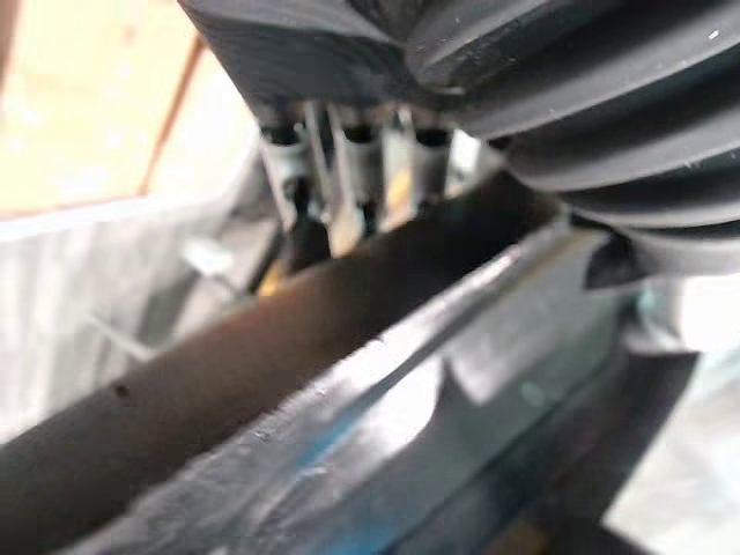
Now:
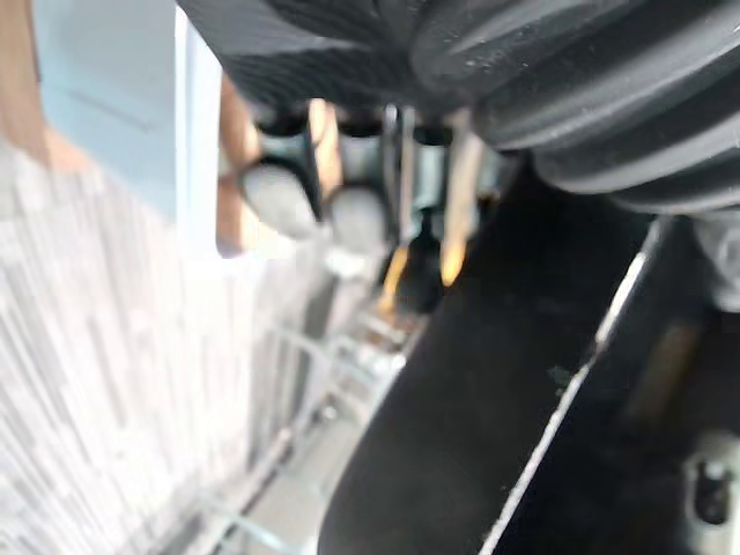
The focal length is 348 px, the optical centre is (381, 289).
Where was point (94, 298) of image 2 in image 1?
out of view
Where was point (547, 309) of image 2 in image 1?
moved
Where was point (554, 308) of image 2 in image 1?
moved
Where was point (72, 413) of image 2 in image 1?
out of view
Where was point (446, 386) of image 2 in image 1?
moved
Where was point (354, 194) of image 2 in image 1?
moved
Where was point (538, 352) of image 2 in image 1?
moved
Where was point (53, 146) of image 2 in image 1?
out of view
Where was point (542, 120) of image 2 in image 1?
on the gripper
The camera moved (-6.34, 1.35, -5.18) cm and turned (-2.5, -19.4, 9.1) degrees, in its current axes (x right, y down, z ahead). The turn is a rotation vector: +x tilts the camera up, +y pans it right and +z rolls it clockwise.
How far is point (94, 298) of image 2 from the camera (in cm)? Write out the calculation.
Match in image 1: out of view, so can't triangulate
Depth ≈ 93.0 cm
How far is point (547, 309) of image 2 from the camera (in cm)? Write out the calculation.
Match in image 1: it moved, so can't triangulate
Depth ≈ 9.6 cm
